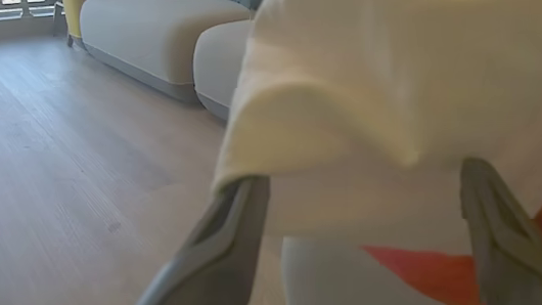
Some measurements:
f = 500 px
depth to the surface at (28, 114) - 1.99 metres
camera depth of the surface at (147, 142) - 1.68 metres
Distance (the surface at (28, 114), the surface at (147, 142)) - 0.58 metres
nearer item, the surface at (114, 258) vs the surface at (190, 5) - the surface at (114, 258)
the surface at (19, 245) ↔ the surface at (190, 5) distance - 1.16 metres
the surface at (26, 111) depth (from camera) - 2.01 metres
depth to the surface at (26, 176) - 1.51 metres
estimated depth of the surface at (19, 245) - 1.20 metres
